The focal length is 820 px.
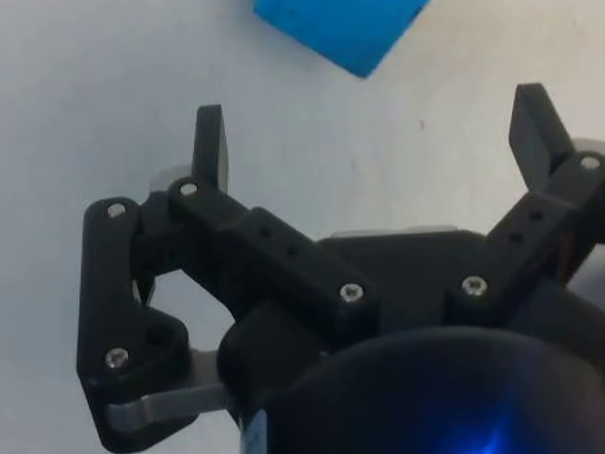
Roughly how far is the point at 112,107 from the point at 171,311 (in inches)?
4.99

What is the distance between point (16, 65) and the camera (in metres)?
0.346

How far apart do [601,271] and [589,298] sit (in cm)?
2.0

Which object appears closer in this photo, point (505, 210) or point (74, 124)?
point (74, 124)

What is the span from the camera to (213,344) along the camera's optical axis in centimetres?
45.4

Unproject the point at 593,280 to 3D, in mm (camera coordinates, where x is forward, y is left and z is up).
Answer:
(430, -148, -27)

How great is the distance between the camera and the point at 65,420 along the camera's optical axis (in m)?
0.494

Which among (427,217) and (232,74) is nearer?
(232,74)

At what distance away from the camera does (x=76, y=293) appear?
430 mm

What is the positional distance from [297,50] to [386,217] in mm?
100

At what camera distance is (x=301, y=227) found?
40.4 centimetres

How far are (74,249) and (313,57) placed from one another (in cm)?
16.0

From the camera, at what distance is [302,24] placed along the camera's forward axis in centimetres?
28.4

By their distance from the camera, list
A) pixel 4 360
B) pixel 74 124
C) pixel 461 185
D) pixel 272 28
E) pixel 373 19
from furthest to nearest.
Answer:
pixel 4 360
pixel 461 185
pixel 74 124
pixel 272 28
pixel 373 19

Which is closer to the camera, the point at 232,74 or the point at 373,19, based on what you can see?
the point at 373,19

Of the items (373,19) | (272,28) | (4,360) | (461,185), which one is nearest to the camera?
(373,19)

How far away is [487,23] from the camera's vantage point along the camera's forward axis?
0.341 metres

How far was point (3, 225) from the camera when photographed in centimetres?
40.0

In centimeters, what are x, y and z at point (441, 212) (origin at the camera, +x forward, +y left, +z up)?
(40.0, -6.7, 0.7)

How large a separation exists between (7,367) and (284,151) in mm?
217

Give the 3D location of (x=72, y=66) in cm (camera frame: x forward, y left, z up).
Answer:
(34.7, 9.9, 6.9)

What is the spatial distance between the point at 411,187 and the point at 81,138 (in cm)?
15.5

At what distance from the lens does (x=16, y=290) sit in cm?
42.7
